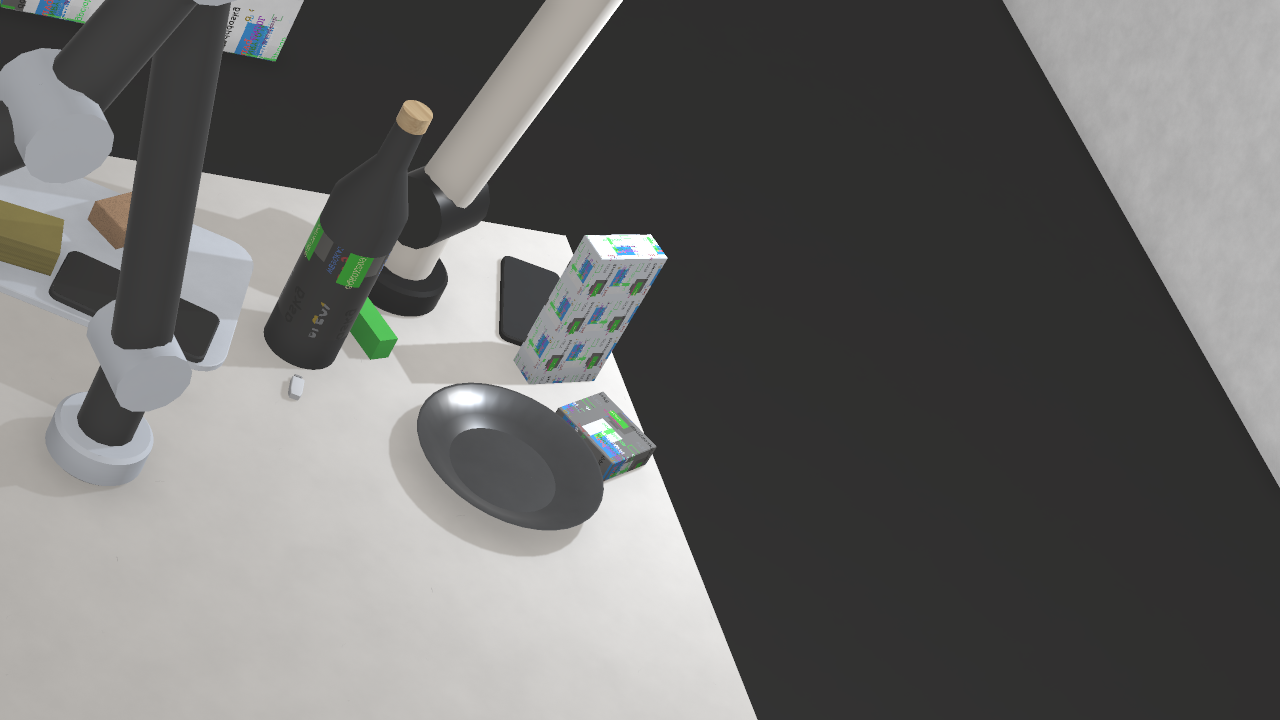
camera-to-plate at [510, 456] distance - 2.74 m
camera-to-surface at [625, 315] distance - 2.84 m
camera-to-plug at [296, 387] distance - 2.66 m
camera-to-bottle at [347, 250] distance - 2.61 m
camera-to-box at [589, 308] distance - 2.79 m
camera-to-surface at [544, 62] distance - 2.64 m
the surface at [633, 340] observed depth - 4.57 m
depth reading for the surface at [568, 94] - 5.05 m
